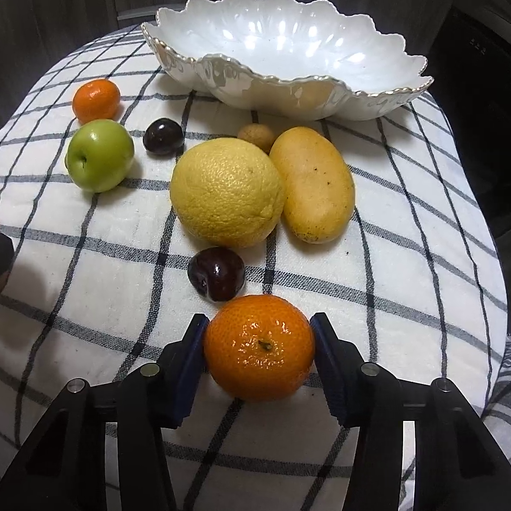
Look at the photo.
Can you work out the 3D position of the dark plum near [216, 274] relative to the camera? Please use x right, y up, z forward and give the numbers in mm. (-20, -10, 120)
Relative to the camera, where is the green apple? Axes are x right, y up, z forward; units are mm. (-94, 59, 126)
